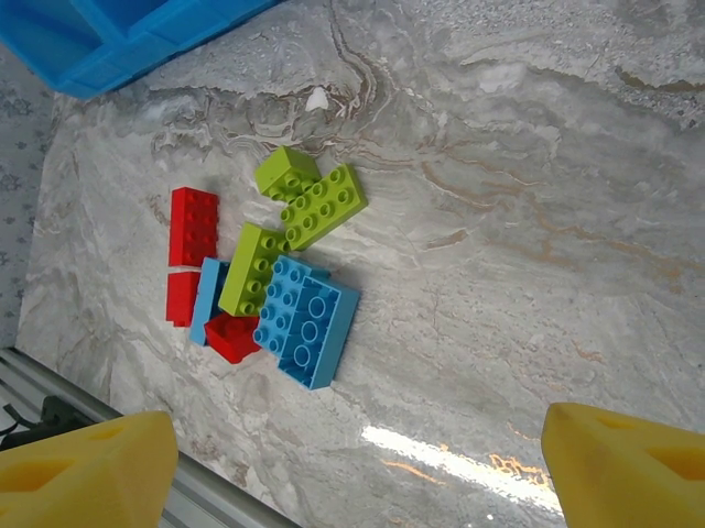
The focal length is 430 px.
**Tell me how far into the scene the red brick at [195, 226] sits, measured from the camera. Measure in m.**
0.346 metres

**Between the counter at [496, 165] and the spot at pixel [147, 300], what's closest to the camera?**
the counter at [496, 165]

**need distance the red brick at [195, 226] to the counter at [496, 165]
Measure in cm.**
23.6 centimetres

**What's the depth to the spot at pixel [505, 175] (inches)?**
8.9 inches

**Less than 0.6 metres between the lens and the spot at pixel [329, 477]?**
yes

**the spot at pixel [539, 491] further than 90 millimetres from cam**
yes

